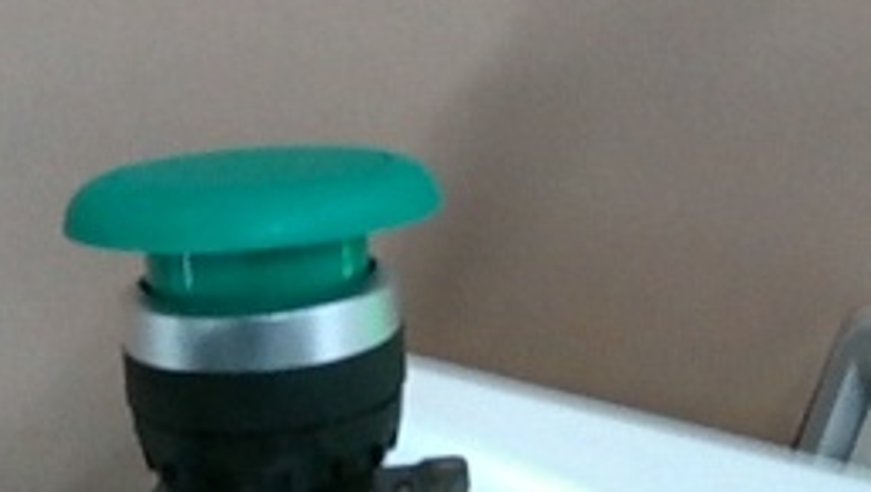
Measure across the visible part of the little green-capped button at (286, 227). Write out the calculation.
Physical size ≈ 3.5 cm
Opposite edges: (90, 244), (428, 216)
Size in pixels = √((428 − 90)² + (244 − 216)²) = 339 px
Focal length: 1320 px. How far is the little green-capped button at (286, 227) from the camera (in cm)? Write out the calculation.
Distance from the camera = focal length × physical size ÷ size in pixels = 1320 × 3.5 ÷ 339 = 13.6 cm
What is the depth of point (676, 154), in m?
0.325
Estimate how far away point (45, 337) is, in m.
0.328
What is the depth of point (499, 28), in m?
0.315
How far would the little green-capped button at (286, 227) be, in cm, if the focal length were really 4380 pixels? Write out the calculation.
Distance from the camera = focal length × physical size ÷ size in pixels = 4380 × 3.5 ÷ 339 = 45.2 cm
